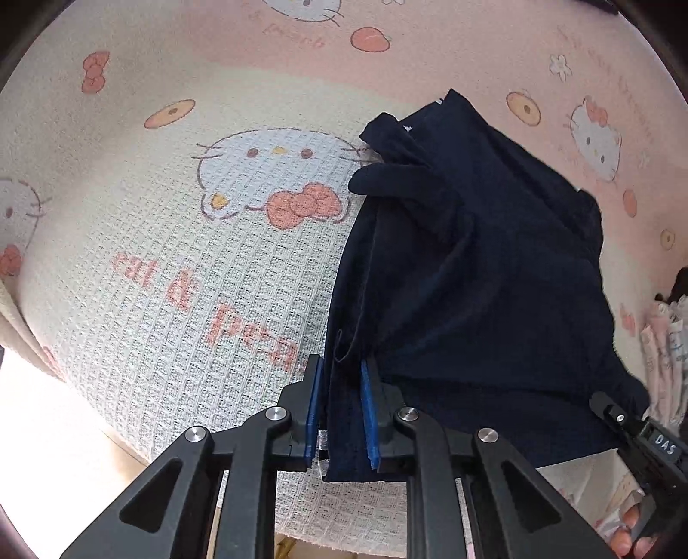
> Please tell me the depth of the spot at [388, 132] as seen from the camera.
188 millimetres
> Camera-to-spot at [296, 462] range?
66 millimetres
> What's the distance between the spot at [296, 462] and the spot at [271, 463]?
7 millimetres
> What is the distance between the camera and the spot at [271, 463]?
64 millimetres
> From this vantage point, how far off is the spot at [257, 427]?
71 millimetres
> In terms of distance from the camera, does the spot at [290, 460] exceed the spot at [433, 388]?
Nope
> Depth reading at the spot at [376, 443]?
71 millimetres
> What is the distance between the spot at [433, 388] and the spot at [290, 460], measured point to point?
100 millimetres
